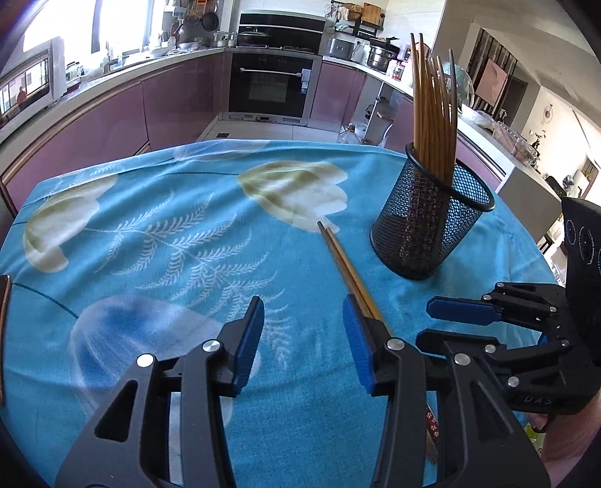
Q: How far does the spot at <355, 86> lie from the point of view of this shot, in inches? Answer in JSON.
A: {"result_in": 69.9}
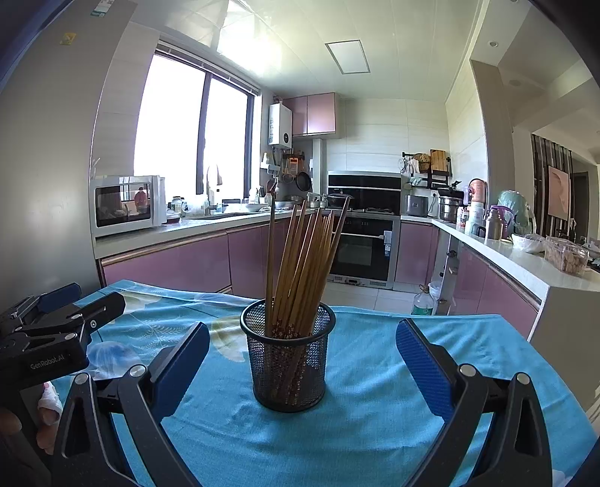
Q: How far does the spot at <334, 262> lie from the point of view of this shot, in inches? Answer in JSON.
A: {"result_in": 97.6}
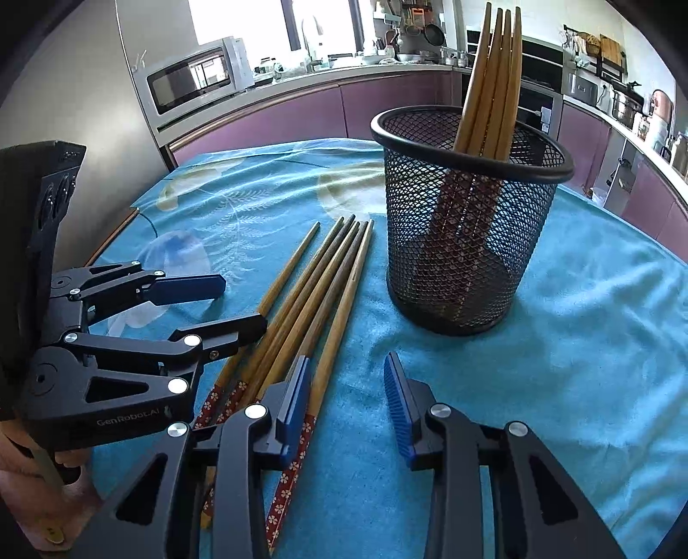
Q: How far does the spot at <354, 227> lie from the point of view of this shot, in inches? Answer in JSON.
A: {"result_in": 7.7}
